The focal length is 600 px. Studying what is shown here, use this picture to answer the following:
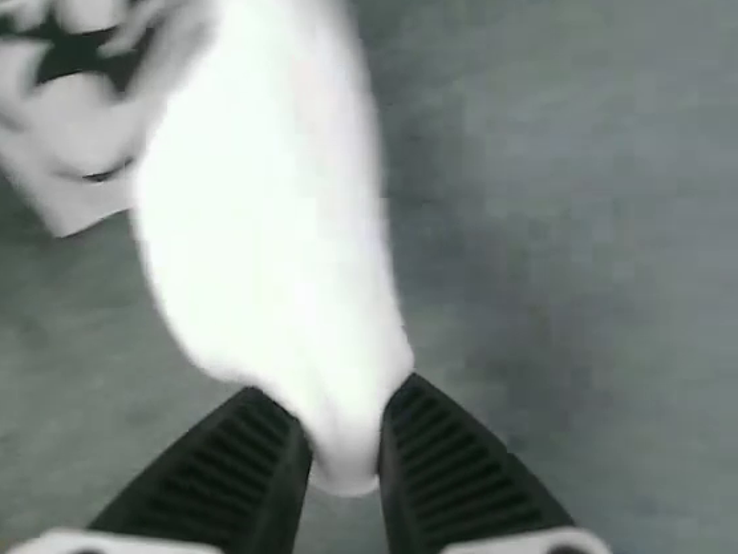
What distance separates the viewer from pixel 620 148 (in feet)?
1.055

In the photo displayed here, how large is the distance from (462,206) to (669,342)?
0.511ft

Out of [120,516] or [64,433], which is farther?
[64,433]

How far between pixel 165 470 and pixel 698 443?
1.198 feet

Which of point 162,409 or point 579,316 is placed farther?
point 579,316

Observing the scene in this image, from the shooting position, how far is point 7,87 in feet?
0.818

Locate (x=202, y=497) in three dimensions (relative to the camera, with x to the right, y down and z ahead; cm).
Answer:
(-2.4, 3.2, 8.8)

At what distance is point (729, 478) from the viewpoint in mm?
374

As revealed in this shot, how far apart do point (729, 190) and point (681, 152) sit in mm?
42

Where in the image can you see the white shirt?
[268,222]

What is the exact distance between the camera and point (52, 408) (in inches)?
10.60

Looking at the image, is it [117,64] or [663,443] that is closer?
[117,64]

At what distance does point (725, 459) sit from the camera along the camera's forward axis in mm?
371

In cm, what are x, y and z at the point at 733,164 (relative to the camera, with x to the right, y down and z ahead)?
(21.3, -6.6, 34.1)

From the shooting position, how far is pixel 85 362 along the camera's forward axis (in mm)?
271

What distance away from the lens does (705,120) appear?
1.088ft

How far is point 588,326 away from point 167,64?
0.252 meters

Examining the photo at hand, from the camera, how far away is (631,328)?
34.0cm
